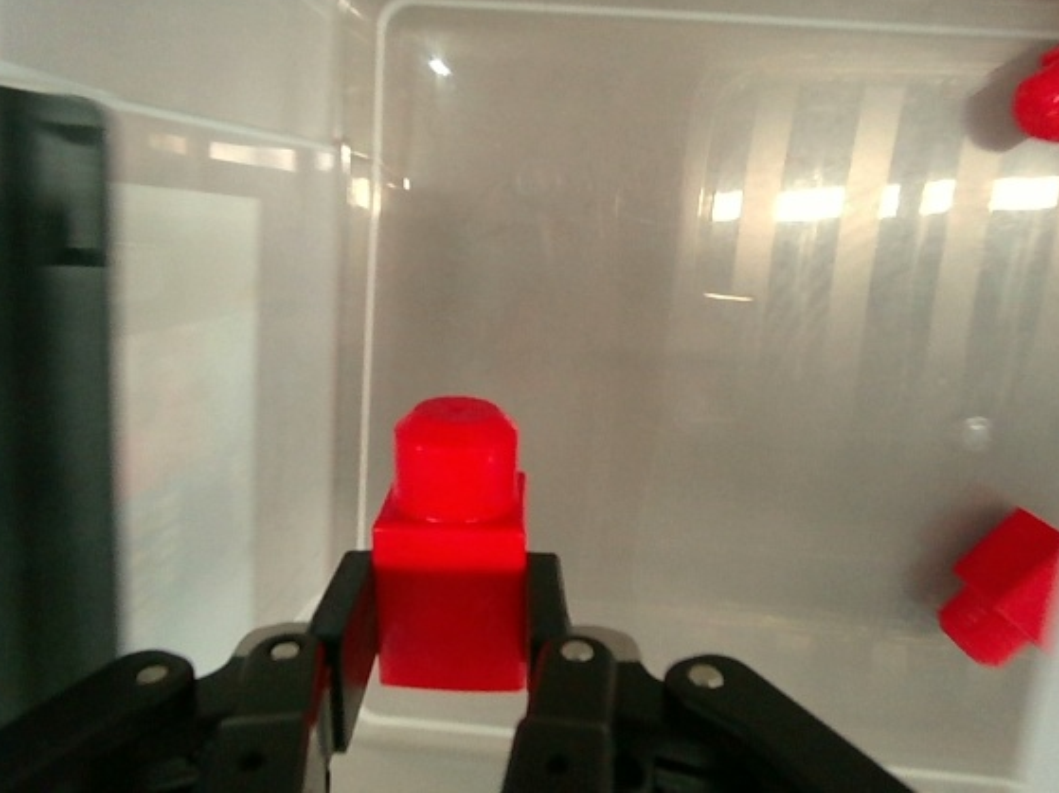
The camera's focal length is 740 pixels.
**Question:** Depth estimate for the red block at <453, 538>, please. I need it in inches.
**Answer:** 5.7 in

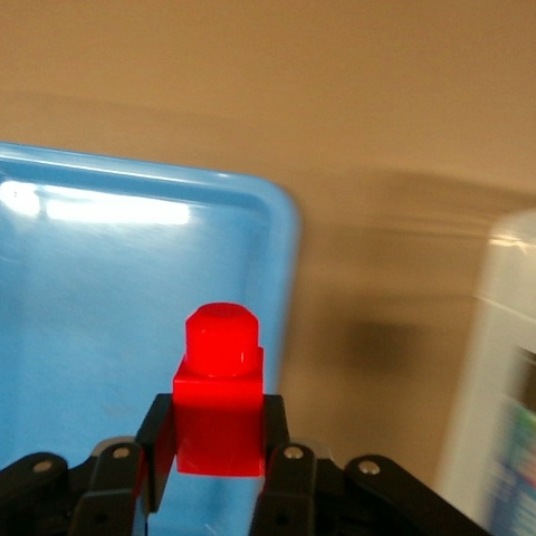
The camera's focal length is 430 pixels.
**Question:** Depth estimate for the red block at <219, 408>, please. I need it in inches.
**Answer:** 5.8 in

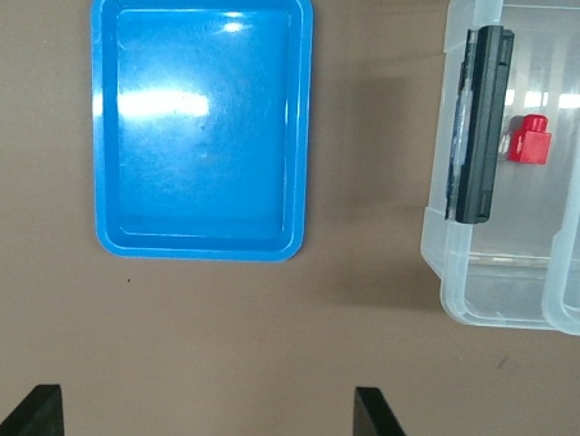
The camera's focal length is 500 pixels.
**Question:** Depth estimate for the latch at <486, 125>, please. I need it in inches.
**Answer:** 17.8 in

